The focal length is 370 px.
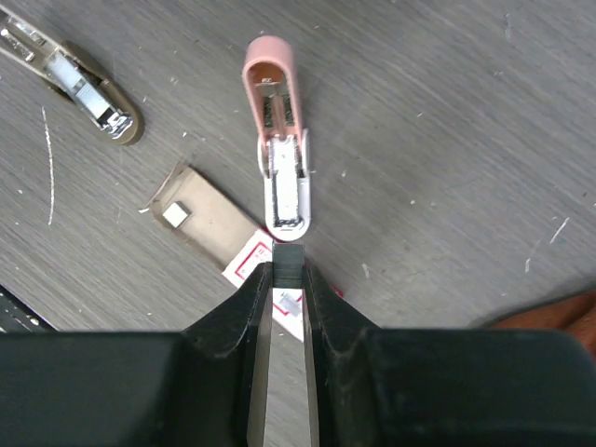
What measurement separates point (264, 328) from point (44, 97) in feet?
0.808

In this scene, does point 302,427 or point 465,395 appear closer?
point 465,395

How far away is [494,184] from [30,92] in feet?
0.997

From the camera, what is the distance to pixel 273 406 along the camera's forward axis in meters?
0.250

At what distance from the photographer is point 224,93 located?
0.227 meters

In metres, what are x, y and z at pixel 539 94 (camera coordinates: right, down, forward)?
(0.139, -0.075, 0.204)

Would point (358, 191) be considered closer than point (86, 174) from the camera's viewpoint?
Yes

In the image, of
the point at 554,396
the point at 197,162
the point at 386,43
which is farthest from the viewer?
the point at 197,162

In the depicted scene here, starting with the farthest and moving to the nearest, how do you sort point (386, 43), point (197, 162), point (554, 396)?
1. point (197, 162)
2. point (386, 43)
3. point (554, 396)

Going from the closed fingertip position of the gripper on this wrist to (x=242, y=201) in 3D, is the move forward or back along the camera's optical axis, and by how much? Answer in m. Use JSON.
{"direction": "forward", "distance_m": 0.085}

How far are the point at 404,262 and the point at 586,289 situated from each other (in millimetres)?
106

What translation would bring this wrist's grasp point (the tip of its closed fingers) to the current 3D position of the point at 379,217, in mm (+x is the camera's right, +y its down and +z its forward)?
(55, -24, 75)

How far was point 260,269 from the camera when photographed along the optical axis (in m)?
0.134

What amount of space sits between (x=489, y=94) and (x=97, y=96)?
23.1 cm

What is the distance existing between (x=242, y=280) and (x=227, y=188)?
5.9 cm

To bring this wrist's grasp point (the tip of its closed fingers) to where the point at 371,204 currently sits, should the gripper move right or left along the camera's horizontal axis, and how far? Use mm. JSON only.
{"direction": "right", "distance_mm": 50}

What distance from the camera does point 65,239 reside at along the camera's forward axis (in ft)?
0.833

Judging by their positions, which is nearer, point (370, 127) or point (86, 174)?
point (370, 127)

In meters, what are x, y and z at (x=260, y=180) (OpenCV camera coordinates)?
(-0.021, -0.030, 0.231)

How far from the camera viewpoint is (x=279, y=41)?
0.527 feet

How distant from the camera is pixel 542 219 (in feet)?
0.696

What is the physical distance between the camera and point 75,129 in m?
0.242

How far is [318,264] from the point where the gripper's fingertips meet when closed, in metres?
0.086

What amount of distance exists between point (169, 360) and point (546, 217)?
24.0cm

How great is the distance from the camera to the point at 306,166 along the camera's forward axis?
206 mm

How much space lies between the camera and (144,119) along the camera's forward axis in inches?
9.27

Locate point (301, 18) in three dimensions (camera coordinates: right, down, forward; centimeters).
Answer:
(0.5, -12.4, 21.5)
